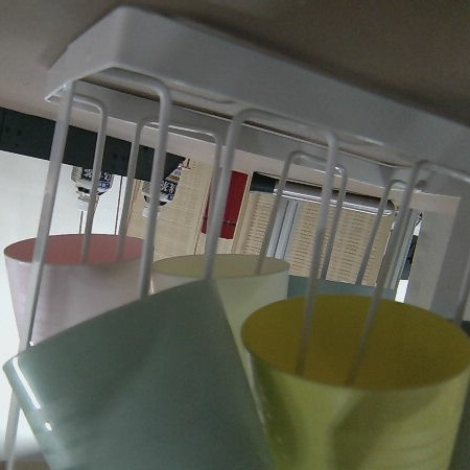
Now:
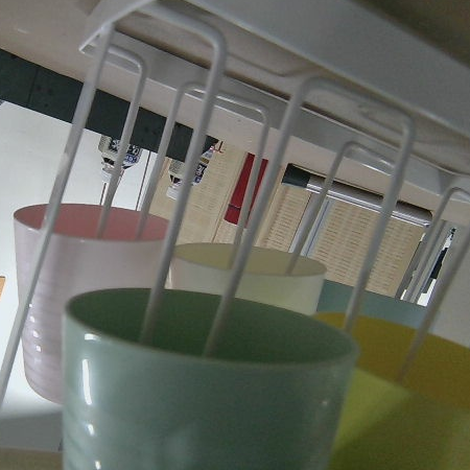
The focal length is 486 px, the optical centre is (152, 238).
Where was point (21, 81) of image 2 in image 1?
out of view
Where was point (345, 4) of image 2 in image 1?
[249, 57]
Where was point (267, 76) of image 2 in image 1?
[212, 104]
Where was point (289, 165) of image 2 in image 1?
[255, 173]
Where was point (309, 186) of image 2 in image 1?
[276, 191]
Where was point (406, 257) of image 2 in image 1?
[380, 246]
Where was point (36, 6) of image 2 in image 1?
[0, 64]
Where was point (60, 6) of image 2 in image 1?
[22, 63]
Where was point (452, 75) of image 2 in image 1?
[345, 98]
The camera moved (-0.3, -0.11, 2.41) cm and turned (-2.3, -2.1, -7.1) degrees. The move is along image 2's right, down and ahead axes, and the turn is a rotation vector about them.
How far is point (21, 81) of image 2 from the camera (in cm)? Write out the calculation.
In image 1: out of view, so can't triangulate
Depth: about 51.1 cm
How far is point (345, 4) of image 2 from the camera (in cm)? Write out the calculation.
In image 1: (249, 57)
Lens distortion: small
Corrected for the turn = (249, 57) rotated by (2.3, 2.1, 7.1) degrees = (293, 48)
Disparity in x = 293 - 345 = -52 px
Pixels from centre = 293 - 152 = 141 px
Depth = (focal length * move right - pixels from centre * move ahead) / disparity = (486 * (-0.3) - 141 * 2.41) / (-52) = (-145.8 - 339.81) / (-52) = -485.61 / (-52) = 9.3 cm
